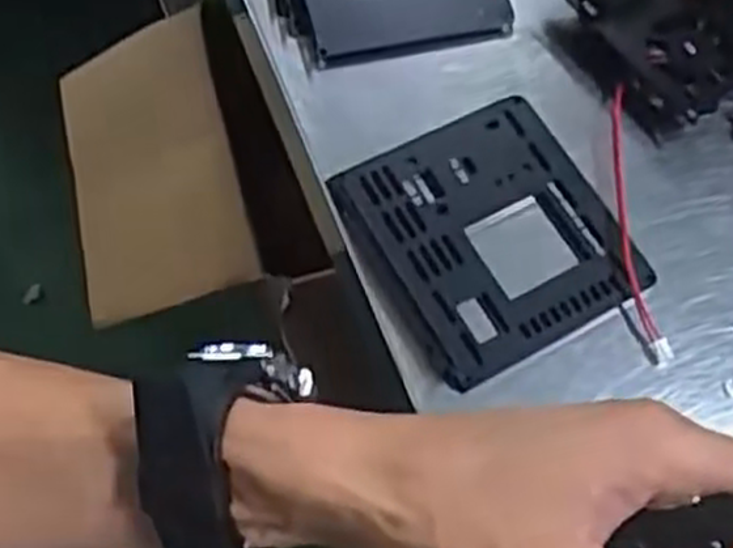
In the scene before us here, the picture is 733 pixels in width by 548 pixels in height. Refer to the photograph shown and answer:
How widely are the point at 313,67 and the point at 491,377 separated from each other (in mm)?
155

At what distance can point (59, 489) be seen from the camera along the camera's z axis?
0.321 metres

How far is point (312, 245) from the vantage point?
1.068m

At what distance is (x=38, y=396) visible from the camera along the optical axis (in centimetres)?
32.9

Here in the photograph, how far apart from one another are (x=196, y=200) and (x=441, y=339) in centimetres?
74.0

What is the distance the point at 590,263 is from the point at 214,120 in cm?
68.3

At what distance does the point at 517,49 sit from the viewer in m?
0.428

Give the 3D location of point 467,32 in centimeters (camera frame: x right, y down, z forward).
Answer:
(4.4, -10.4, 43.0)

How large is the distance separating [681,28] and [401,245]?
0.151 m

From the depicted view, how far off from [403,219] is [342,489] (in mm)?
131

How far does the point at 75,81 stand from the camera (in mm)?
1033

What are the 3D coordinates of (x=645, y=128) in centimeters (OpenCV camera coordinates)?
(11.4, -5.9, 40.6)

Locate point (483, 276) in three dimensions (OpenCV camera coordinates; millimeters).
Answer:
(45, 1, 381)

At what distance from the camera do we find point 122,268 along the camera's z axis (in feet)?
3.713

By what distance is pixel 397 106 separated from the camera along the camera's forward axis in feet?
1.354

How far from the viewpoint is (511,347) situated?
36.6cm

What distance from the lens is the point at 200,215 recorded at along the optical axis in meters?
1.077
